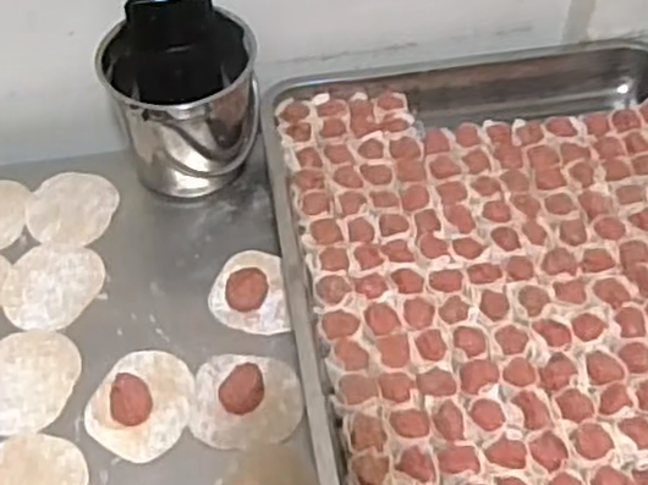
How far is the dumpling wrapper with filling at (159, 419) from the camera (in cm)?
64.3
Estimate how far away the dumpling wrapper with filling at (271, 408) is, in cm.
63.9
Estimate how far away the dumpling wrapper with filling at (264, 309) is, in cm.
70.1
